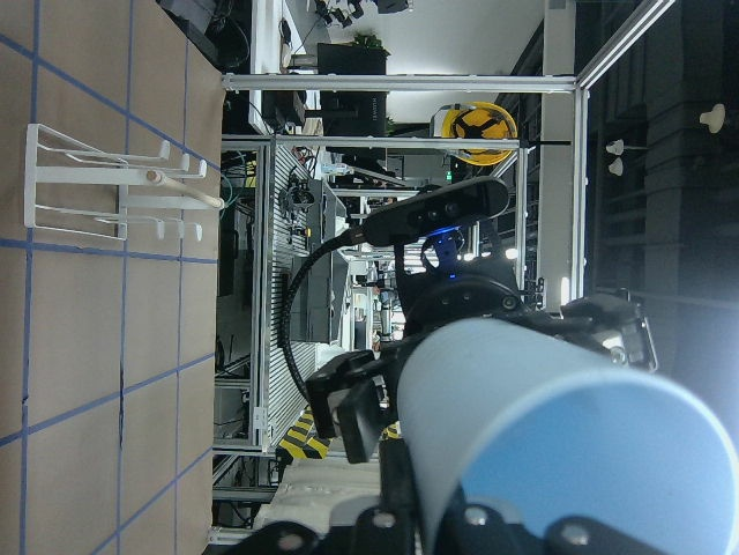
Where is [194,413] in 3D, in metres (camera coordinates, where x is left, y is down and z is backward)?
(0.422, 0.316, -1.268)

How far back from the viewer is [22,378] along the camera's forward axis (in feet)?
2.231

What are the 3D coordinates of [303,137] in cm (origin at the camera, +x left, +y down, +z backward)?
(26.6, -54.5, -204.6)

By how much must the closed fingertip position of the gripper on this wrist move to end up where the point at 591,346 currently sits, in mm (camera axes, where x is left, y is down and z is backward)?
(-73, -32, -48)

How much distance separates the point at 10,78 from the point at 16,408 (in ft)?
1.333

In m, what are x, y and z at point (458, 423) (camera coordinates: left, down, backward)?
(-0.021, 0.035, -0.129)

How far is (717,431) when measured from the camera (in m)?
0.137

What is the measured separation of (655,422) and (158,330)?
1049 mm

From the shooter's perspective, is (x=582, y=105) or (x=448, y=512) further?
(x=582, y=105)

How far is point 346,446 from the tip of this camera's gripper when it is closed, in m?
0.043

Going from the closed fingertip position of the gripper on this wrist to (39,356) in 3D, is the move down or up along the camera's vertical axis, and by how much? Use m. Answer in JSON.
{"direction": "down", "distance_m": 0.045}

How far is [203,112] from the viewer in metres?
1.266

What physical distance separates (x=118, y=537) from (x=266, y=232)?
4.210 ft

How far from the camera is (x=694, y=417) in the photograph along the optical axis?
0.452 ft

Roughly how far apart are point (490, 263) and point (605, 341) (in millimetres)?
99

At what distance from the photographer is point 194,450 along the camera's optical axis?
1.274 meters

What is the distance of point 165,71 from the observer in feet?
3.470

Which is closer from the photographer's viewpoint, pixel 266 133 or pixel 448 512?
pixel 448 512

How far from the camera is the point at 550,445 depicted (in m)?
0.166

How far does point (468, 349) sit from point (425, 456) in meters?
0.041

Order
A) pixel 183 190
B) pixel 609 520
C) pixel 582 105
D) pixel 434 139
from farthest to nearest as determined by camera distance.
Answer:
1. pixel 434 139
2. pixel 582 105
3. pixel 183 190
4. pixel 609 520

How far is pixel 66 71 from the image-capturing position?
0.748 metres

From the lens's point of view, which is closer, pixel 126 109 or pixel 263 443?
pixel 126 109

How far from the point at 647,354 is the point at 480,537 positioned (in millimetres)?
132

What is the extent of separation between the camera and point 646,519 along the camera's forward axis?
0.155 m

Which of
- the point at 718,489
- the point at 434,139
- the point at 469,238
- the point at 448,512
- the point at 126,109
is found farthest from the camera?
the point at 434,139

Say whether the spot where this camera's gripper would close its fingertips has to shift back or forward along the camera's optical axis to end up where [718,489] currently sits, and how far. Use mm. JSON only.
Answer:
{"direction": "back", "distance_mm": 19}
